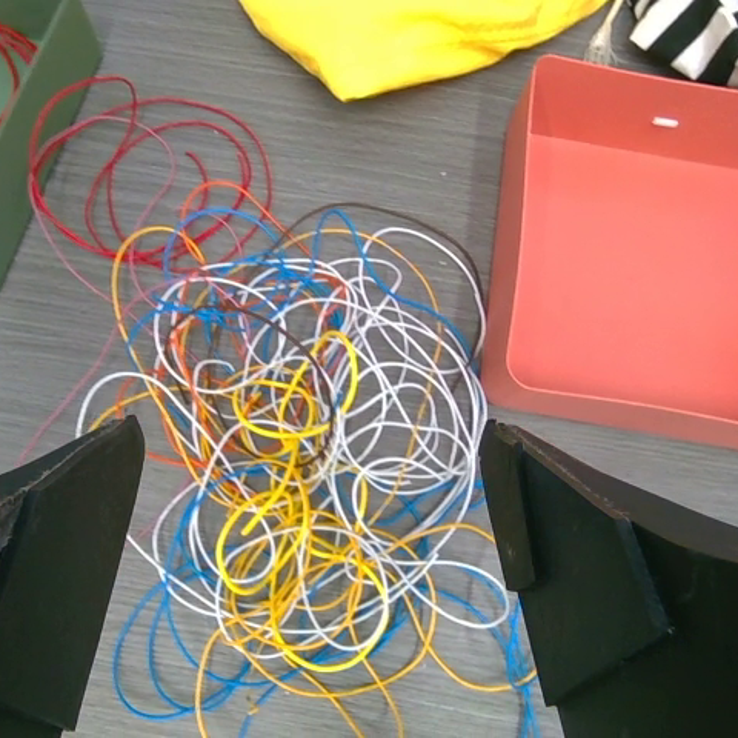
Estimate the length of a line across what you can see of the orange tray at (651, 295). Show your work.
True size ~ 20.2 cm
Edges: (644, 430), (681, 82)
Apparent size = sqrt((681 - 644)**2 + (430 - 82)**2) = 350 px
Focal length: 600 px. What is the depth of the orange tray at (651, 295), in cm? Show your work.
Distance = focal length * true size / apparent size = 600 * 20.2 / 350 = 34.6 cm
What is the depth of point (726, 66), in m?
0.378
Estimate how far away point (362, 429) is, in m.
0.349
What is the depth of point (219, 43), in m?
0.419
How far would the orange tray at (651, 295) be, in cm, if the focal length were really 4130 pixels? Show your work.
Distance = focal length * true size / apparent size = 4130 * 20.2 / 350 = 238.4 cm
